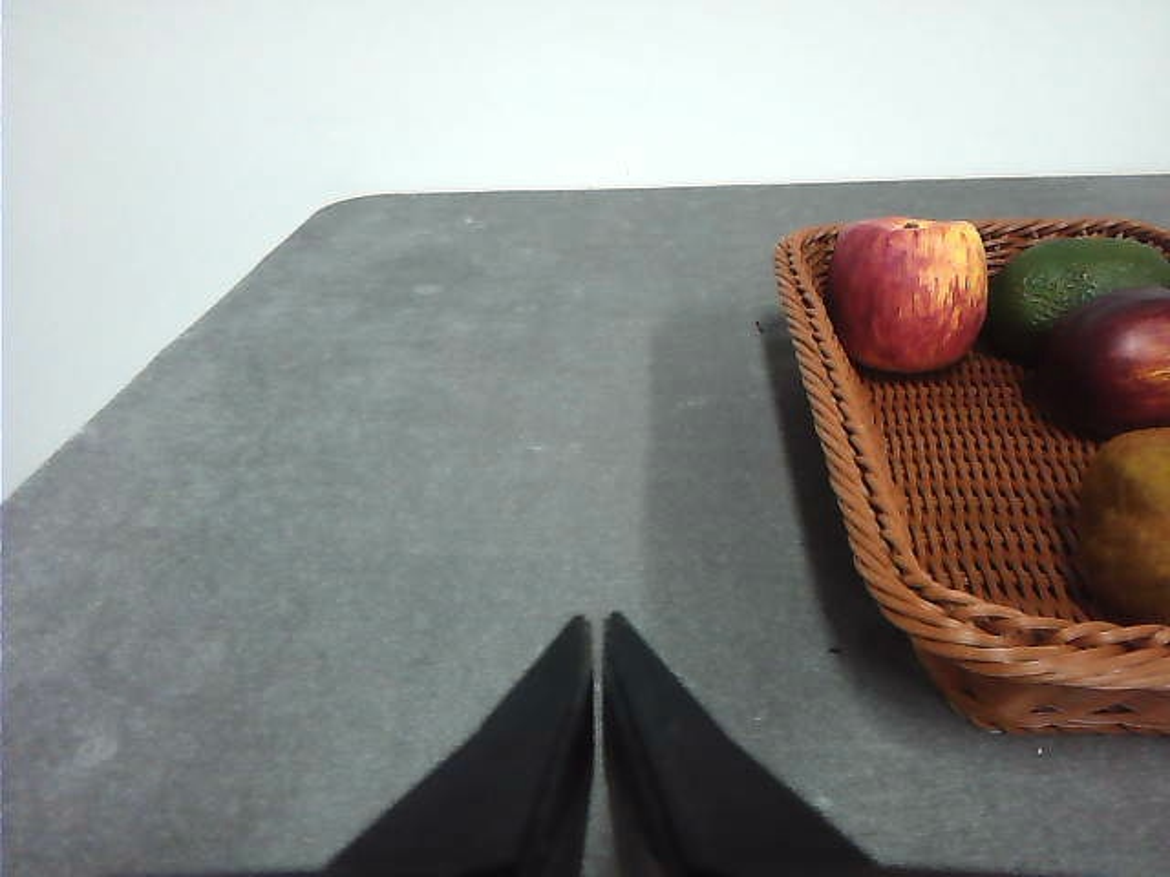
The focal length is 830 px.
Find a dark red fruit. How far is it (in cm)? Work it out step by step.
Pixel: (1119, 357)
Edge pixels: (1104, 296), (1104, 430)
Apparent size = 430 - 296 = 134 px
Physical size ≈ 5.4 cm
Distance from the camera = focal length × physical size / apparent size = 830 × 5.4 / 134 = 33.4 cm
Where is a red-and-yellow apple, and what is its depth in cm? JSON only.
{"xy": [909, 295], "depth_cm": 35.8}
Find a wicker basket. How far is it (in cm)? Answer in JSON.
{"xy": [845, 459], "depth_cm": 26.1}
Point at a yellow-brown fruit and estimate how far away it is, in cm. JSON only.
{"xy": [1125, 523], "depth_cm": 24.8}
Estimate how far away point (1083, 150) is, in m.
0.69
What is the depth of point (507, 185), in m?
0.71
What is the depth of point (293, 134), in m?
0.69
